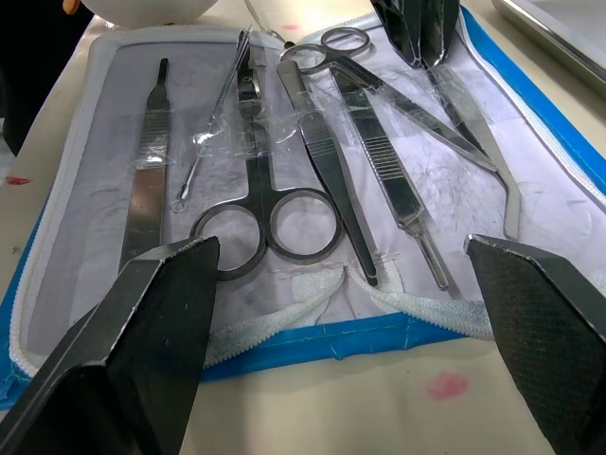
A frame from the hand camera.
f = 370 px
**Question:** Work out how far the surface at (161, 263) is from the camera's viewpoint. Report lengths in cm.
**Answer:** 6.9

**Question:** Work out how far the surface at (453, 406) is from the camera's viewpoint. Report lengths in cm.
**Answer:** 9.1

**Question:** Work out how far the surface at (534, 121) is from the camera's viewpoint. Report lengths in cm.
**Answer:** 15.0

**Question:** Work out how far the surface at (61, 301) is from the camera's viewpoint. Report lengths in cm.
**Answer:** 9.5

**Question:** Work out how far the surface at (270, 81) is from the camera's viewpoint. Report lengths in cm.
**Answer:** 16.9

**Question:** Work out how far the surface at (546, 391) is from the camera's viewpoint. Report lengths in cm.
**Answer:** 6.8

